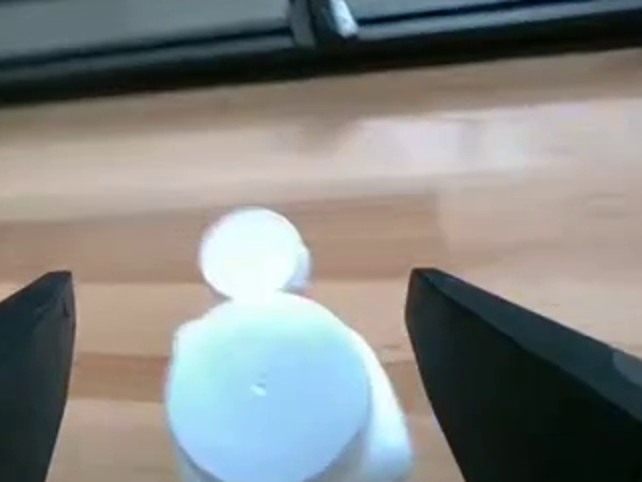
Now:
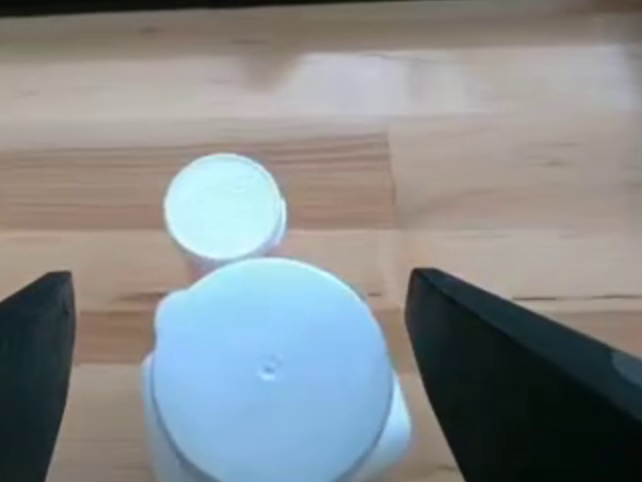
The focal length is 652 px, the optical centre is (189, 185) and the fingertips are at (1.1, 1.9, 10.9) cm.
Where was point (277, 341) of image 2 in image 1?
[268, 360]
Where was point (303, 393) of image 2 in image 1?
[287, 404]
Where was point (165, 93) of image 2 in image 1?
[229, 160]
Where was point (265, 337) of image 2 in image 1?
[258, 357]
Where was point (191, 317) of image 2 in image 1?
[199, 340]
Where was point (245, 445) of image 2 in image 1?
[236, 446]
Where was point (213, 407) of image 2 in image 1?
[213, 416]
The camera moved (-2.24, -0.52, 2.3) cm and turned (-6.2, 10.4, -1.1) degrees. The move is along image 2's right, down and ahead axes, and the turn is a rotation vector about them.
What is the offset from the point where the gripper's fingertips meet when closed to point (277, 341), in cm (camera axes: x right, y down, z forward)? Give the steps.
Same point in image 1: (268, 360)
Lens distortion: small
With the camera's turn undone = (268, 360) rotated by (6.2, -10.4, 1.1) degrees = (146, 286)
Parallax in x = 146 - 277 = -131 px
Pixels from centre = 146 - 189 = -43 px
Depth = (focal length · move right - pixels from centre · move ahead) / parallax = (652 · (-2.24) - (-43) · 2.3) / (-131) = (-1460.48 - (-98.9)) / (-131) = -1361.58 / (-131) = 10.4 cm
Right of the camera = (x - centre x) · depth / focal length = (277 - 189) · 10.4 / 652 = 1.4 cm
Down from the camera = (y - centre y) · depth / focal length = (341 - 185) · 10.4 / 652 = 2.5 cm
Offset = (right, down, depth) - fingertips = (1.4, 2.5, 10.4) - (1.1, 1.9, 10.9) = (0.3, 0.6, -0.5) cm
If I closed now, would that point be between the fingertips? yes
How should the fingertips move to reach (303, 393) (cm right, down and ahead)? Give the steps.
Same point in image 1: (287, 404)
Lens distortion: small
With the camera's turn undone = (287, 404) rotated by (6.2, -10.4, 1.1) degrees = (163, 327)
Parallax in x = 163 - 303 = -140 px
Pixels from centre = 163 - 189 = -26 px
Depth = (focal length · move right - pixels from centre · move ahead) / parallax = (652 · (-2.24) - (-26) · 2.3) / (-140) = (-1460.48 - (-59.8)) / (-140) = -1400.68 / (-140) = 10.0 cm
Right of the camera = (x - centre x) · depth / focal length = (303 - 189) · 10.0 / 652 = 1.7 cm
Down from the camera = (y - centre y) · depth / focal length = (393 - 185) · 10.0 / 652 = 3.2 cm
Offset = (right, down, depth) - fingertips = (1.7, 3.2, 10.0) - (1.1, 1.9, 10.9) = (0.6, 1.3, -0.9) cm
If I closed now, would that point be between the fingertips? yes
